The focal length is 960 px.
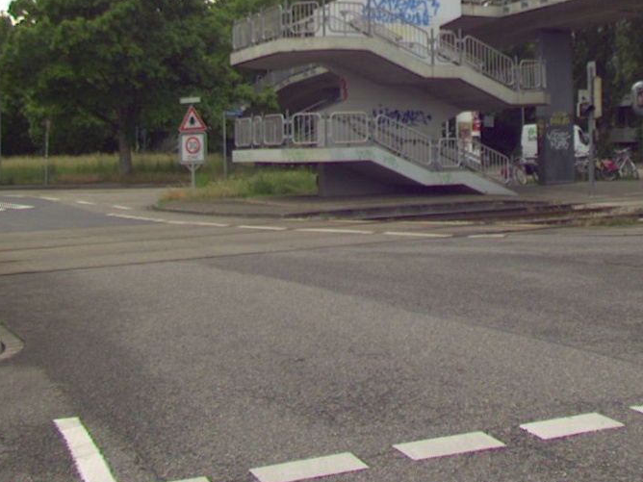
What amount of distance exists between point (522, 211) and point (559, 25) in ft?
28.3

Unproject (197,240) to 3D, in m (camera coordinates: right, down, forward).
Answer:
(-2.30, -0.05, 18.16)

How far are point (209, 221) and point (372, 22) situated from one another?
9285 mm

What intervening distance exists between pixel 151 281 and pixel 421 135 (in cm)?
1848

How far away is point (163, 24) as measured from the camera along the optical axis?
43.9m

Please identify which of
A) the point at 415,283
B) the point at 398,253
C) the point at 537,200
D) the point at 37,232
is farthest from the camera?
the point at 537,200

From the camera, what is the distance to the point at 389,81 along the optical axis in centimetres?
2710

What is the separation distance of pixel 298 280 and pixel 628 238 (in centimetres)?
689

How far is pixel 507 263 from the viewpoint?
11906 mm

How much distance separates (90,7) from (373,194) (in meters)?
21.3

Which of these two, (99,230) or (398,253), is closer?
(398,253)

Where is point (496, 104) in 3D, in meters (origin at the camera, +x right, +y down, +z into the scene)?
(5.02, -3.80, 27.20)

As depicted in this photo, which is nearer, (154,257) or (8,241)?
(154,257)

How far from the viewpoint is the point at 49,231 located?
20.6 m

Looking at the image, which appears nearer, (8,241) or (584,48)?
(8,241)

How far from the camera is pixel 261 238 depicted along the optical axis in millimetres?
18024

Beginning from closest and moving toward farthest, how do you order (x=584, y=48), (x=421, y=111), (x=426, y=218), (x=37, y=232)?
(x=37, y=232) < (x=426, y=218) < (x=421, y=111) < (x=584, y=48)

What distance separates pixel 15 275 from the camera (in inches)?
540

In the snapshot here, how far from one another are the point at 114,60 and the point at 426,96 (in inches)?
736

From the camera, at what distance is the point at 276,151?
30452 millimetres

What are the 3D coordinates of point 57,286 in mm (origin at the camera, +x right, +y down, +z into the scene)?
(-3139, 504, 11743)

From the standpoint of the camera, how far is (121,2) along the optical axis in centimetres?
4701

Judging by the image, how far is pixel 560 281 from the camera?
10032 mm
